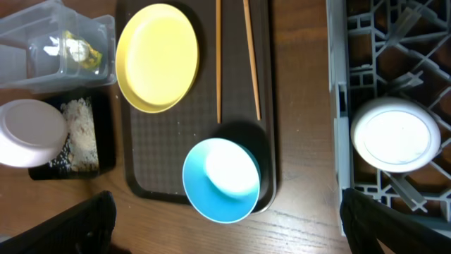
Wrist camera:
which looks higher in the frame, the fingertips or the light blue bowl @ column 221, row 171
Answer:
The light blue bowl @ column 221, row 171
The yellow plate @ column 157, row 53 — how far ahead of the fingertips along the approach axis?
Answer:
~14 inches
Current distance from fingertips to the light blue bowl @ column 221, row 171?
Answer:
~11 inches
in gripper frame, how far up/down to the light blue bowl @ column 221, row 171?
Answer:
6 inches down
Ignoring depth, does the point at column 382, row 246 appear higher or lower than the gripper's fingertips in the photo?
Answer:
Lower
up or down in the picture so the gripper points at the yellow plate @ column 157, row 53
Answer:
Up
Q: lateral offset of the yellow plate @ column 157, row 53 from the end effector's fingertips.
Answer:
5 inches to the left
